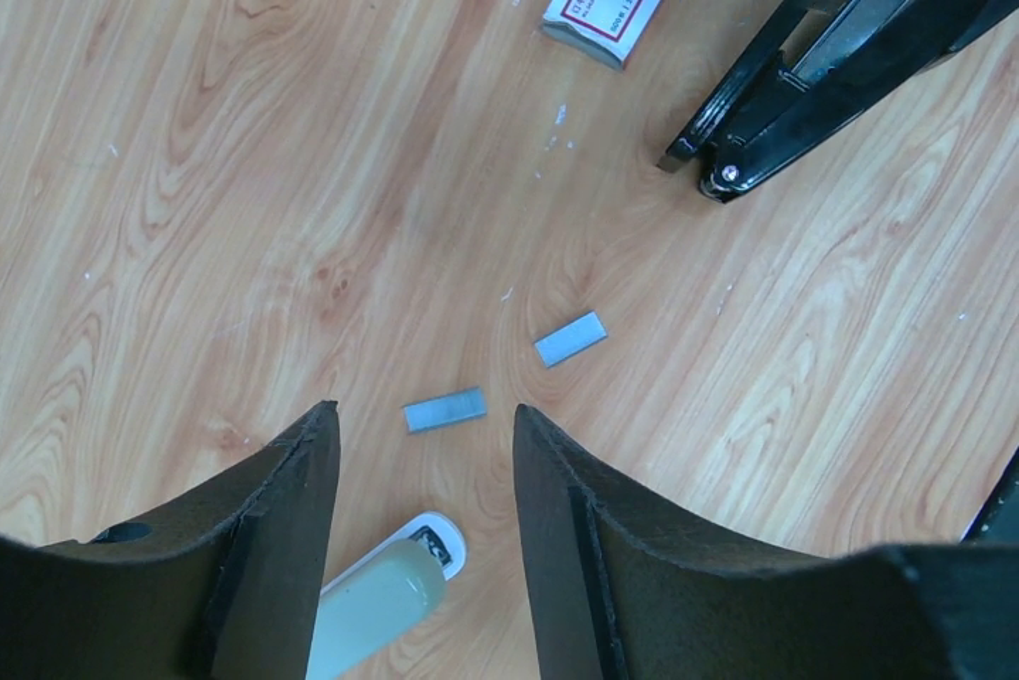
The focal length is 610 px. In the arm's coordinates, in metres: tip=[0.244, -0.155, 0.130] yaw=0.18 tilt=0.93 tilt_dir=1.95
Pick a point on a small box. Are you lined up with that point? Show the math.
Small box: at (579, 31)
Going straight down, the gripper lands at: (494, 390)
Gap right in the image ≈ 0.036 m
Gap up in the image ≈ 0.147 m
Image right, in the arm's axes = (cos(yaw), sin(yaw)) = (cos(0.18), sin(0.18)) = (0.984, 0.179)
Image up, in the arm's axes = (-sin(yaw), cos(yaw)) = (-0.179, 0.984)
Move = gap right × image right + gap up × image up = 0.036 × (0.984, 0.179) + 0.147 × (-0.179, 0.984) = (0.009, 0.151) m
Goal = tip + move = (0.244, -0.155) + (0.009, 0.151) = (0.253, -0.004) m
Distance to move = √(0.009² + 0.151²) = 0.151 m
Lined up (within 0.02 m)? 0.151 ≥ 0.02, so no
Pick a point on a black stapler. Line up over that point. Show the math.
Black stapler: at (837, 50)
Going straight down, the gripper lands at: (494, 390)
Gap right in the image ≈ 0.126 m
Gap up in the image ≈ 0.127 m
Image right, in the arm's axes = (cos(yaw), sin(yaw)) = (cos(0.18), sin(0.18)) = (0.984, 0.179)
Image up, in the arm's axes = (-sin(yaw), cos(yaw)) = (-0.179, 0.984)
Move = gap right × image right + gap up × image up = 0.126 × (0.984, 0.179) + 0.127 × (-0.179, 0.984) = (0.101, 0.148) m
Goal = tip + move = (0.244, -0.155) + (0.101, 0.148) = (0.345, -0.007) m
Distance to move = √(0.101² + 0.148²) = 0.179 m
Lined up before the move (within 0.02 m)? 0.179 ≥ 0.02, so no
